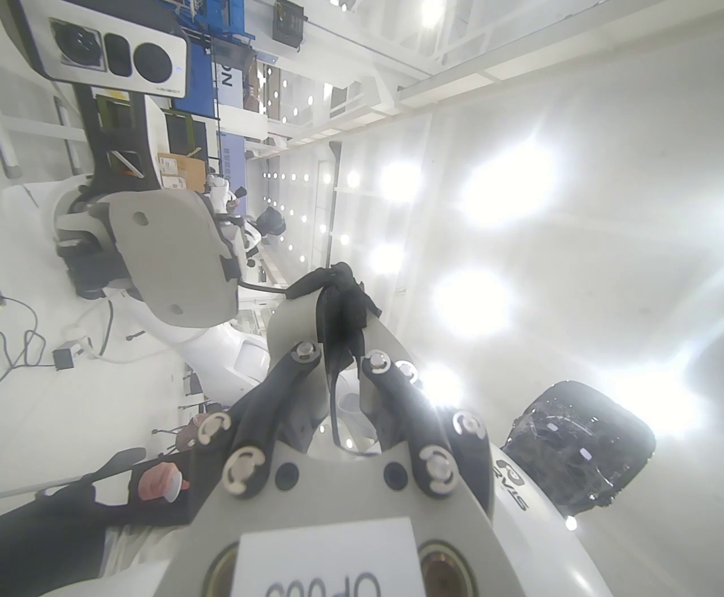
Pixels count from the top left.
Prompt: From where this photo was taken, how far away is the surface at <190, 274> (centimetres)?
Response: 10.5 centimetres

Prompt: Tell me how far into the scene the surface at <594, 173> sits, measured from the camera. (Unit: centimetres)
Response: 298.3 centimetres

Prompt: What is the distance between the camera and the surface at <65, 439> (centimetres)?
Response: 159.4 centimetres

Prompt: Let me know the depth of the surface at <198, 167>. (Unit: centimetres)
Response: 178.1 centimetres

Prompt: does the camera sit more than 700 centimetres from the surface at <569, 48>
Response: nope

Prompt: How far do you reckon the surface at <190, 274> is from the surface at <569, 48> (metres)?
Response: 5.258 metres

